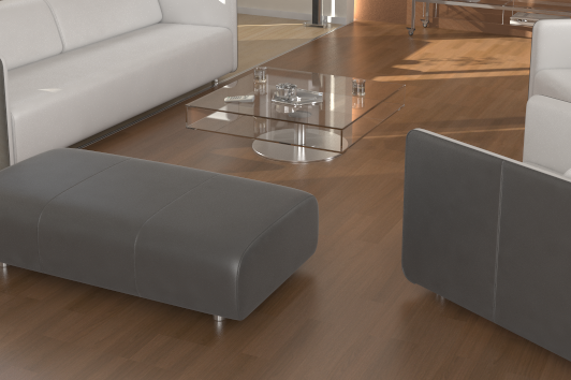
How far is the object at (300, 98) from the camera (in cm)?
514.1
